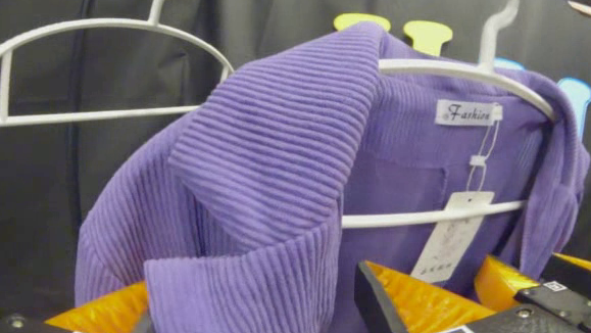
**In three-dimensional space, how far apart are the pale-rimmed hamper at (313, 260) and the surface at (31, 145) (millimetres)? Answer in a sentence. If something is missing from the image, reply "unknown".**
unknown

**How distant is the purple garment at (261, 226) from the surface at (170, 323) (millimetres)? Answer in a sentence. If something is missing from the image, reply "unknown".**
The segment joining the surface at (170, 323) and the purple garment at (261, 226) has a length of 52 mm.

